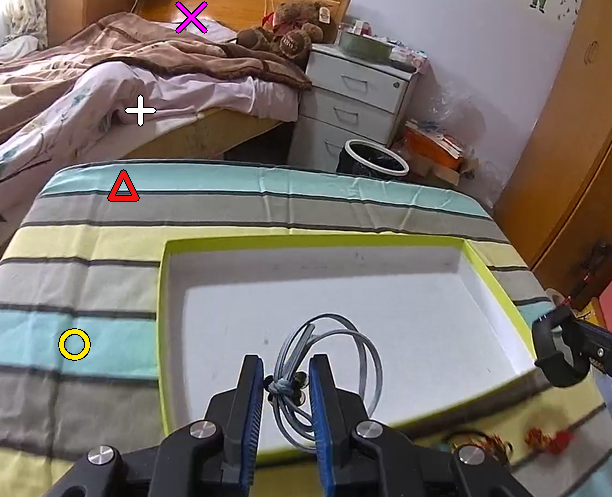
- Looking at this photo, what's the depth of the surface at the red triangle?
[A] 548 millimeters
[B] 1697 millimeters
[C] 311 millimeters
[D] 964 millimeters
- C
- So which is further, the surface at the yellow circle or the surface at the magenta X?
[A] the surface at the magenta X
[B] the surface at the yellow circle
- A
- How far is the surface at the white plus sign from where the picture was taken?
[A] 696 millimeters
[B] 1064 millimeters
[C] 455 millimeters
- A
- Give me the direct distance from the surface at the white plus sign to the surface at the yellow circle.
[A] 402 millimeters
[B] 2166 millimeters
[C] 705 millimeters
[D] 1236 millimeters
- C
